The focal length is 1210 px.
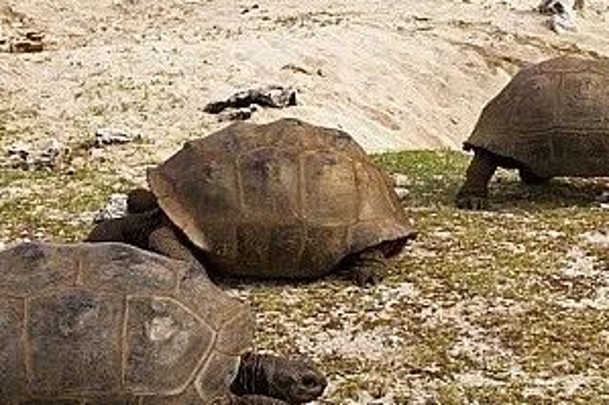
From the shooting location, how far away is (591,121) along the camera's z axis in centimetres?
854

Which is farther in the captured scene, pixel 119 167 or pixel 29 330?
pixel 119 167

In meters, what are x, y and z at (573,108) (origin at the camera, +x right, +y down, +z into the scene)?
(1.93, -0.67, 8.59)

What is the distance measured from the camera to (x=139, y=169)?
970cm

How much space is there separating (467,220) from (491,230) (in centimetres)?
32

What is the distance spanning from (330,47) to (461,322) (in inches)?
297

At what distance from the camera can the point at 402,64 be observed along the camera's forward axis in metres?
13.8

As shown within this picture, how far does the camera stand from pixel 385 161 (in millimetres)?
10154

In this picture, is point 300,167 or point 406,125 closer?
point 300,167

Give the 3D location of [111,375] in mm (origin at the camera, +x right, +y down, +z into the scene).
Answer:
(-712, 640, 4562)

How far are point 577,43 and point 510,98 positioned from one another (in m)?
6.94

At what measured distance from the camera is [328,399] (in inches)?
220

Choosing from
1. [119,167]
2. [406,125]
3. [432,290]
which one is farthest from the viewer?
[406,125]

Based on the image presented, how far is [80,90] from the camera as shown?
1195 cm

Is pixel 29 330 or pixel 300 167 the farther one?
pixel 300 167

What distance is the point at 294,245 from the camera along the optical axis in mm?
6914

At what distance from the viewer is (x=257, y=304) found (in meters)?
6.79

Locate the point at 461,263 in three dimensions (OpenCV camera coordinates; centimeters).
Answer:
(96, 37, 737)

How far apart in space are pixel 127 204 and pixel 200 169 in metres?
0.90

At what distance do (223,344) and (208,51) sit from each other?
331 inches

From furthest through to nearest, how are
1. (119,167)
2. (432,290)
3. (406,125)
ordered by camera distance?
(406,125) > (119,167) > (432,290)

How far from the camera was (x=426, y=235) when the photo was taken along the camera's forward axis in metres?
8.03

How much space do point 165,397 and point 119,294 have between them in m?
0.45
